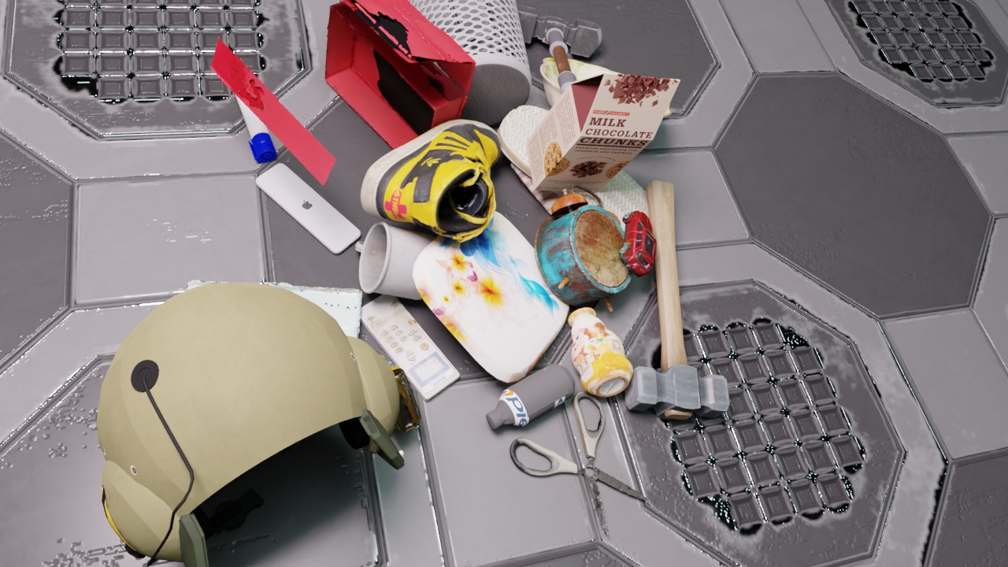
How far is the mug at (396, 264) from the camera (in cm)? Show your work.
Edges: (375, 223), (420, 299)
True size across the view ≈ 10.5 cm
Apparent size = √((420 − 375)² + (299 − 223)²) = 88 px
Focal length ≈ 720 px
Distance = focal length × true size ÷ apparent size = 720 × 10.5 ÷ 88 = 85.9 cm
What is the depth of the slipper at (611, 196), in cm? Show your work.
Edges: (514, 109), (647, 213)
True size across the view ≈ 23.1 cm
Apparent size = √((647 − 514)² + (213 − 109)²) = 169 px
Distance = focal length × true size ÷ apparent size = 720 × 23.1 ÷ 169 = 98.4 cm
